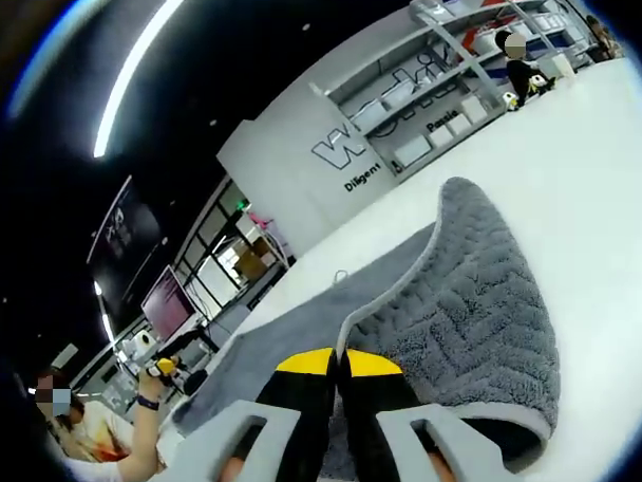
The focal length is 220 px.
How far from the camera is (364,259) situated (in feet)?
1.44

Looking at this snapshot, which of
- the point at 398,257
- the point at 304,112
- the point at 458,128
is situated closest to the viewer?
the point at 398,257

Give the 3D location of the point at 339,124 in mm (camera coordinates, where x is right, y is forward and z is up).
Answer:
(208, 2476, 1432)

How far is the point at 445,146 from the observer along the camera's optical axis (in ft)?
6.01

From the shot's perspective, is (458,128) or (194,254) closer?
(458,128)

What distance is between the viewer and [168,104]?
151.7 cm

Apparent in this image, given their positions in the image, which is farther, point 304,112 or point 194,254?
point 194,254

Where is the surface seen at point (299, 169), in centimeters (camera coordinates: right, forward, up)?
(-28.3, 276.7, 91.3)

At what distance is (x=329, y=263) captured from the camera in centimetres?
62.9

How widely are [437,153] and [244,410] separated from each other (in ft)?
7.74

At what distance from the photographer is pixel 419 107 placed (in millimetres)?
2120

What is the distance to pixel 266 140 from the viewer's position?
8.842ft

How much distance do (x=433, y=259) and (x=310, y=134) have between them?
278.3cm

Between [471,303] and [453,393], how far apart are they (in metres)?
0.06

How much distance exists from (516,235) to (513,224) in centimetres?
2.3

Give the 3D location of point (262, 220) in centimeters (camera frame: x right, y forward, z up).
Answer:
(-74.7, 278.3, 26.3)

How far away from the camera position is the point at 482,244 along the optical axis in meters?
0.15

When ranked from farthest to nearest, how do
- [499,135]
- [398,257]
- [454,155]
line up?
1. [454,155]
2. [499,135]
3. [398,257]

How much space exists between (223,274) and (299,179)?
8.953 ft

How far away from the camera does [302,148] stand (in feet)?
8.79

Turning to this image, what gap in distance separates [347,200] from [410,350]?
271.8 cm

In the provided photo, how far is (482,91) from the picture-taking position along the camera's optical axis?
4.951 ft
